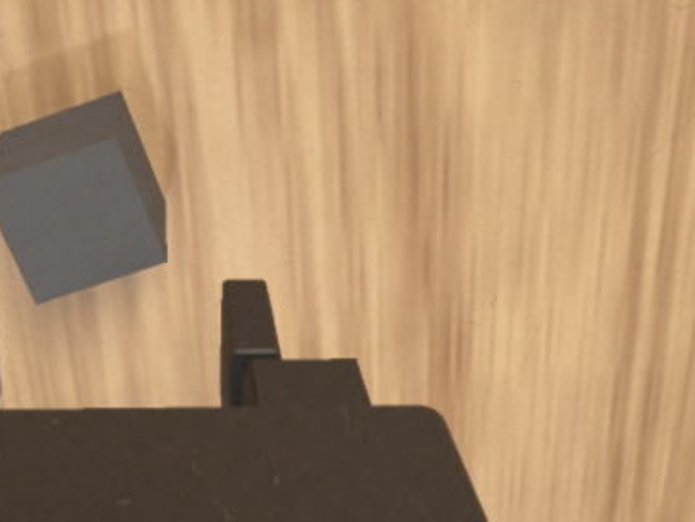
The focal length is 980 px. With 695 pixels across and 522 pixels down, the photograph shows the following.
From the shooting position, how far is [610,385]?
31.7 centimetres

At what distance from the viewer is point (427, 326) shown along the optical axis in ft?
0.972

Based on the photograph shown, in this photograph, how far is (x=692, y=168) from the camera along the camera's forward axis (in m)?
0.286

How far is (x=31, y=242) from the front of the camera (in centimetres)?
22.5

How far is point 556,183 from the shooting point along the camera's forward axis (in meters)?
0.281

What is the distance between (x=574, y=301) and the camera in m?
0.300

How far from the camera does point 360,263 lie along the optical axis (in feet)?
0.927

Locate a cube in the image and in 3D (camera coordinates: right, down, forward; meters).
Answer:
(77, 199), at (-0.063, -0.014, 0.221)
